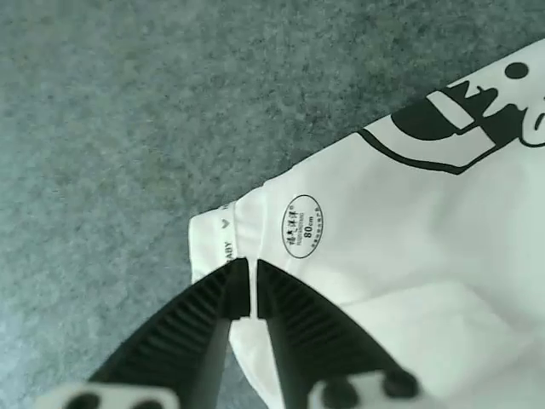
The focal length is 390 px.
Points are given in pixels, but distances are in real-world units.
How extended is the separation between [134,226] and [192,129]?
0.063 metres

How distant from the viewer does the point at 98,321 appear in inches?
8.53

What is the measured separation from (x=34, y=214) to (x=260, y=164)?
0.132 metres

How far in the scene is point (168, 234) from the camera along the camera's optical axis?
211 mm

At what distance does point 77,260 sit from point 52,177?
4.9 centimetres

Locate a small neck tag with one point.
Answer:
[228, 243]

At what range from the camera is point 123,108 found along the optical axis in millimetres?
223

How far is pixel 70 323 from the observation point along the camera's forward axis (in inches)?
8.66

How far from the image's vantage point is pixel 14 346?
22.8 centimetres

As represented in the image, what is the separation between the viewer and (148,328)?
3.80 inches

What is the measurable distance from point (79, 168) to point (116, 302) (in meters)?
0.077

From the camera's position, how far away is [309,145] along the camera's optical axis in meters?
0.210

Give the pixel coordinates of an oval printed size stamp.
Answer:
[304,225]

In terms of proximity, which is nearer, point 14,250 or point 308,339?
point 308,339

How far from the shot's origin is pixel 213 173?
217mm

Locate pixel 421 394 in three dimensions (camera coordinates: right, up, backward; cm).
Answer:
(3.0, -3.7, -7.4)

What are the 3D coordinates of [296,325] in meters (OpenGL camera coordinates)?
(0.008, -0.032, -0.099)
